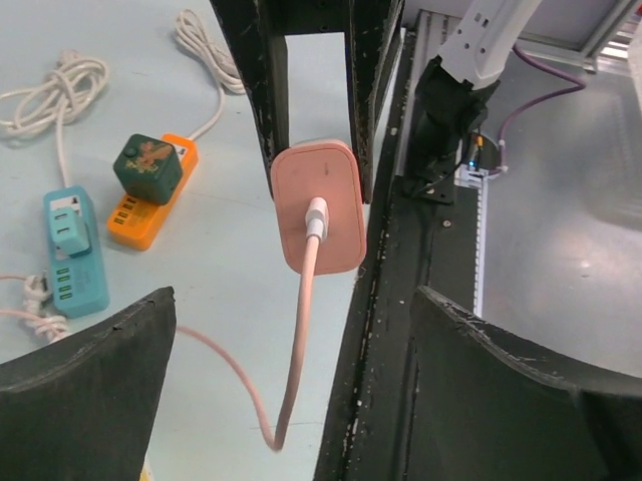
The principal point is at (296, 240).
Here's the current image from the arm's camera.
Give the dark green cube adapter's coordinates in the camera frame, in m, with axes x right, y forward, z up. -0.166, 0.479, 0.081
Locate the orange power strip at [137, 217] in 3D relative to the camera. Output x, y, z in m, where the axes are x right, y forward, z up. -0.190, 0.517, 0.028
